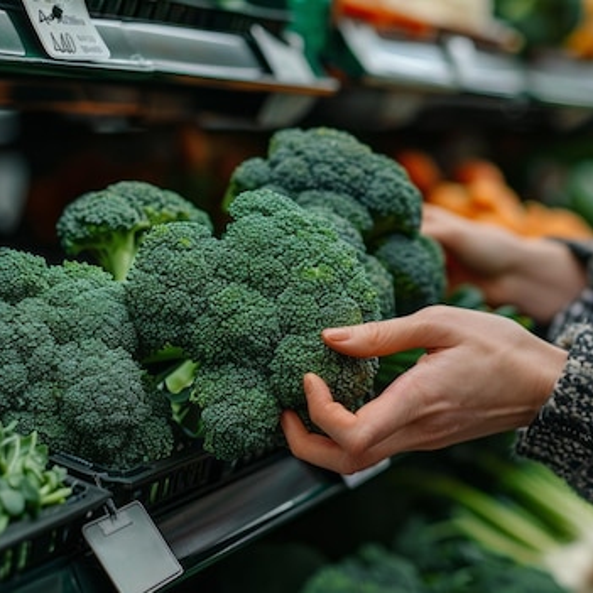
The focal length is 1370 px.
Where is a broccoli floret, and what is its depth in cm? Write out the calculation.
Pixel: (254, 315)
Endpoints: (233, 200), (281, 443)
Apparent size = sqrt((281 - 233)^2 + (443 - 200)^2) = 248 px
Real size ≈ 14.2 cm
Depth = focal length * real size / apparent size = 1370 * 14.2 / 248 = 78.4 cm
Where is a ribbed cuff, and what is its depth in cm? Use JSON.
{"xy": [576, 404], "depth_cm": 84.9}
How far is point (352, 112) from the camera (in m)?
1.175
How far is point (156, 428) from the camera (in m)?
0.776
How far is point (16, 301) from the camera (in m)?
0.794
